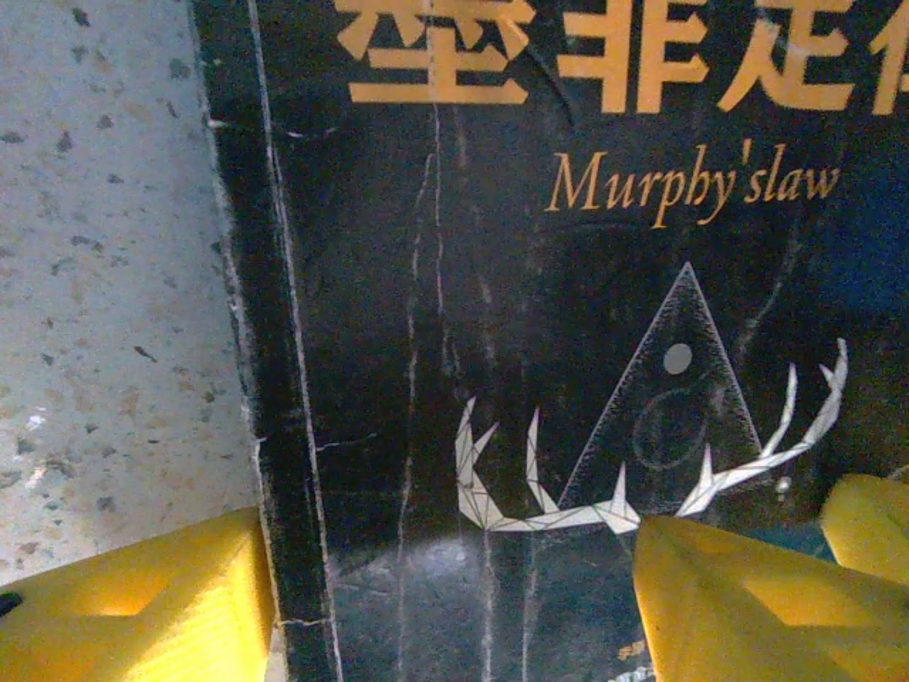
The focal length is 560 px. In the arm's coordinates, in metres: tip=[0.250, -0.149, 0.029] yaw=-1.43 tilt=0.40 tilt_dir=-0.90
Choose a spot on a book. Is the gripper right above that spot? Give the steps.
Book: pixel (565, 256)
Going straight down, the gripper lands at: (461, 543)
Offset right in the picture ≈ 0.017 m
Offset up in the picture ≈ 0.048 m
Picture right, in the arm's axes = (cos(yaw), sin(yaw)) = (cos(-1.43), sin(-1.43)) = (0.140, -0.990)
Picture up, in the arm's axes = (-sin(yaw), cos(yaw)) = (0.990, 0.140)
Move = offset right × picture right + offset up × picture up = 0.017 × (0.140, -0.990) + 0.048 × (0.990, 0.140) = (0.050, -0.010) m
Target = tip + move = (0.250, -0.149) + (0.050, -0.010) = (0.300, -0.159) m
Distance to move = √(0.050² + (-0.010)²) = 0.051 m
Lined up (within 0.02 m)? 0.051 ≥ 0.02, so no
